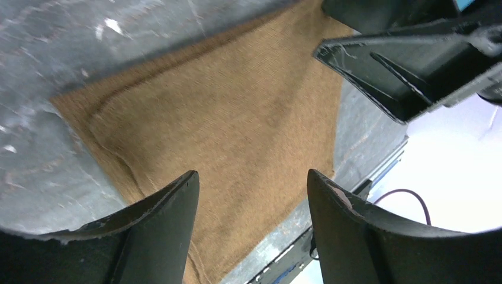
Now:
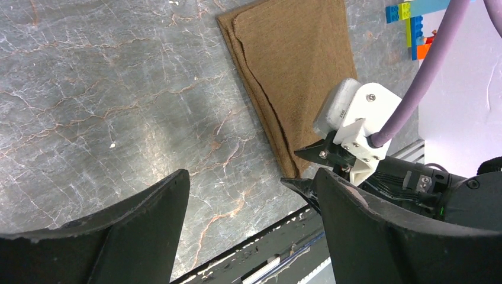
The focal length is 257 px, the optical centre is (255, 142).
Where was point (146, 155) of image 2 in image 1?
out of view
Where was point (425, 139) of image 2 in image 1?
[412, 133]
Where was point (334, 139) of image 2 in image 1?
moved
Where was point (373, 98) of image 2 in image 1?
moved
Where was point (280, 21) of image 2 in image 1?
[250, 87]
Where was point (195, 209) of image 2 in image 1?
out of view
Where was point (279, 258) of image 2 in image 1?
out of view
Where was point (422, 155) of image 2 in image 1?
[402, 152]
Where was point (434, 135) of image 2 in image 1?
[421, 136]
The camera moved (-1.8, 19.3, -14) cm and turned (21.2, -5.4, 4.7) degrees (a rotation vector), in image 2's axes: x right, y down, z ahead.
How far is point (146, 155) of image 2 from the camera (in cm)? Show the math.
In image 1: out of view, so can't triangulate
Depth ≈ 24.9 cm
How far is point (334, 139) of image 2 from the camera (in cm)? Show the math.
In image 1: it moved, so can't triangulate
Depth ≈ 16.7 cm
